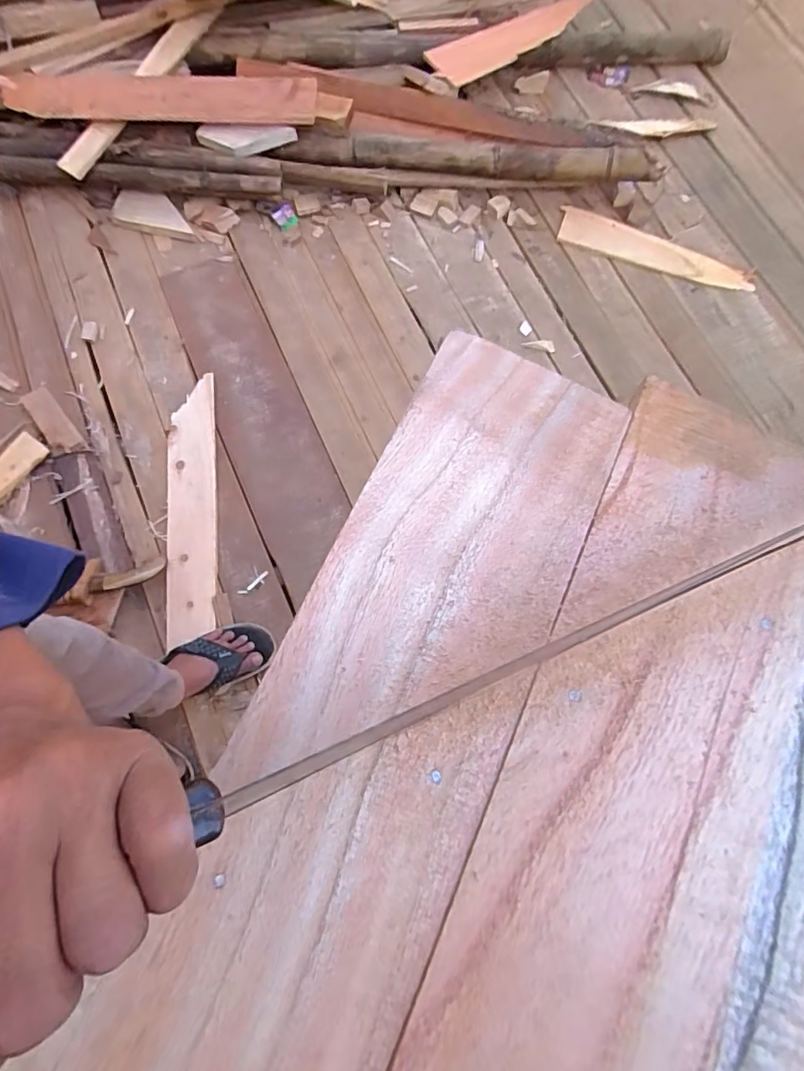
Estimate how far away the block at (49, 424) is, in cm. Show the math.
Endpoints: (31, 390), (75, 453)
Real size ≈ 16.9 cm
Size in the image = √((75 − 31)² + (453 − 390)²) = 77 px
Focal length ≈ 510 px
Distance from the camera = focal length × real size ÷ size in the image = 510 × 16.9 ÷ 77 = 111.9 cm
